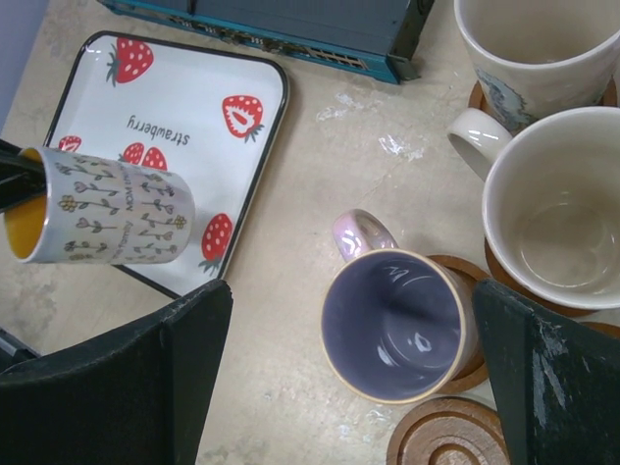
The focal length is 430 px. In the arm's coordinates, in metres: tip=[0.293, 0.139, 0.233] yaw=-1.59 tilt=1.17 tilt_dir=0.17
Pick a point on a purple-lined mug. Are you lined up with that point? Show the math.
Purple-lined mug: at (398, 323)
Spot straight below the gripper: (456, 317)
Offset right in the picture: about -0.048 m
Offset up in the picture: about -0.003 m
Picture right, in the arm's axes = (cos(yaw), sin(yaw)) = (cos(-1.59), sin(-1.59)) = (-0.019, -1.000)
Picture up, in the arm's axes = (-sin(yaw), cos(yaw)) = (1.000, -0.019)
Move = offset right * picture right + offset up * picture up = -0.048 * (-0.019, -1.000) + (-0.003) * (1.000, -0.019) = (-0.002, 0.048) m
Target = tip + move = (0.293, 0.139) + (-0.002, 0.048) = (0.291, 0.187) m
Length of the move = sqrt((-0.002)^2 + 0.048^2) = 0.048 m
Lined up (within 0.02 m)? 0.048 >= 0.02, so no
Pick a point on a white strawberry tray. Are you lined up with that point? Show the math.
White strawberry tray: at (170, 107)
Spot straight below the gripper: (456, 317)
Offset right in the picture: about -0.321 m
Offset up in the picture: about 0.251 m
Picture right, in the arm's axes = (cos(yaw), sin(yaw)) = (cos(-1.59), sin(-1.59)) = (-0.019, -1.000)
Picture up, in the arm's axes = (-sin(yaw), cos(yaw)) = (1.000, -0.019)
Move = offset right * picture right + offset up * picture up = -0.321 * (-0.019, -1.000) + 0.251 * (1.000, -0.019) = (0.257, 0.316) m
Target = tip + move = (0.293, 0.139) + (0.257, 0.316) = (0.550, 0.455) m
Length of the move = sqrt(0.257^2 + 0.316^2) = 0.407 m
Lined up (within 0.02 m)? 0.407 >= 0.02, so no
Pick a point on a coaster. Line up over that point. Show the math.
Coaster: at (447, 437)
Spot straight below the gripper: (456, 317)
Offset right in the picture: about -0.014 m
Offset up in the picture: about -0.089 m
Picture right, in the arm's axes = (cos(yaw), sin(yaw)) = (cos(-1.59), sin(-1.59)) = (-0.019, -1.000)
Picture up, in the arm's axes = (-sin(yaw), cos(yaw)) = (1.000, -0.019)
Move = offset right * picture right + offset up * picture up = -0.014 * (-0.019, -1.000) + (-0.089) * (1.000, -0.019) = (-0.089, 0.016) m
Target = tip + move = (0.293, 0.139) + (-0.089, 0.016) = (0.204, 0.155) m
Length of the move = sqrt((-0.089)^2 + 0.016^2) = 0.090 m
Lined up already (within 0.02 m)? 0.090 >= 0.02, so no
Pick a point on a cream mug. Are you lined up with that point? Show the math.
Cream mug: at (600, 201)
Spot straight below the gripper: (456, 317)
Offset right in the picture: about 0.104 m
Offset up in the picture: about 0.073 m
Picture right, in the arm's axes = (cos(yaw), sin(yaw)) = (cos(-1.59), sin(-1.59)) = (-0.019, -1.000)
Picture up, in the arm's axes = (-sin(yaw), cos(yaw)) = (1.000, -0.019)
Move = offset right * picture right + offset up * picture up = 0.104 * (-0.019, -1.000) + 0.073 * (1.000, -0.019) = (0.071, -0.105) m
Target = tip + move = (0.293, 0.139) + (0.071, -0.105) = (0.364, 0.034) m
Length of the move = sqrt(0.071^2 + (-0.105)^2) = 0.127 m
Lined up (within 0.02 m)? 0.127 >= 0.02, so no
